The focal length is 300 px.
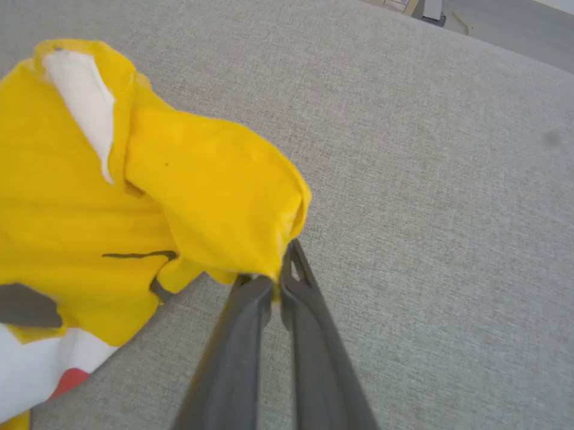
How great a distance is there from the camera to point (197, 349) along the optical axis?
0.441 feet

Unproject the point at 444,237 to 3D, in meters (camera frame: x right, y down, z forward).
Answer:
(0.086, 0.012, 0.167)

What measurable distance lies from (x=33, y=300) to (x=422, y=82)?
25.1cm

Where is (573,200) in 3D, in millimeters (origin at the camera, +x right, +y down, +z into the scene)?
(179, -9, 191)

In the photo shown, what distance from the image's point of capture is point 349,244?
0.158 m

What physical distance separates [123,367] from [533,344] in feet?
0.663

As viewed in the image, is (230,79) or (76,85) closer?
(76,85)

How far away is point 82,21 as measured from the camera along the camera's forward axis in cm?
18.9

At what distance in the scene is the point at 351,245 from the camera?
0.158 m

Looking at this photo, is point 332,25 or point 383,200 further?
point 332,25

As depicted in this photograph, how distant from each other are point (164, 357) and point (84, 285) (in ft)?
0.163

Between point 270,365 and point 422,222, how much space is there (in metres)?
0.110

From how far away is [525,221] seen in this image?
179 mm

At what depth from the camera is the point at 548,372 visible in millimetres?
153

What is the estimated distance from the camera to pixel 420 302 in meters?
0.153

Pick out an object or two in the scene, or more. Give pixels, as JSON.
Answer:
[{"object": "garment", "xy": [216, 197]}]

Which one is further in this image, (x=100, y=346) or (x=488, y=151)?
(x=488, y=151)

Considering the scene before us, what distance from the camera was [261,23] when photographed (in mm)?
211
